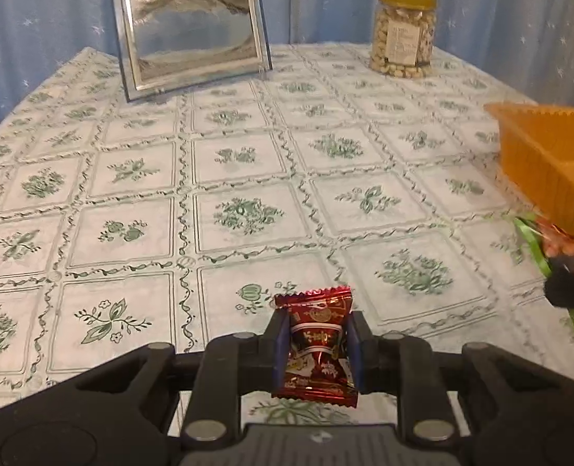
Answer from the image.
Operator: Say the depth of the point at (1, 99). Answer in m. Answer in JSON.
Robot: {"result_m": 0.671}
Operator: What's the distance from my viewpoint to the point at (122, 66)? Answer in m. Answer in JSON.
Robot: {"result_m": 0.434}
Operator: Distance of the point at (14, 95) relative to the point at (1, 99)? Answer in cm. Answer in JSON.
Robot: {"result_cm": 3.9}
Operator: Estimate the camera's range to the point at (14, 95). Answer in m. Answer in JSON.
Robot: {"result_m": 0.680}
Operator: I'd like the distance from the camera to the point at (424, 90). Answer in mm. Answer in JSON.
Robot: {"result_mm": 520}
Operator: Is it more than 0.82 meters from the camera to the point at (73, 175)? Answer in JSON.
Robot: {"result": false}
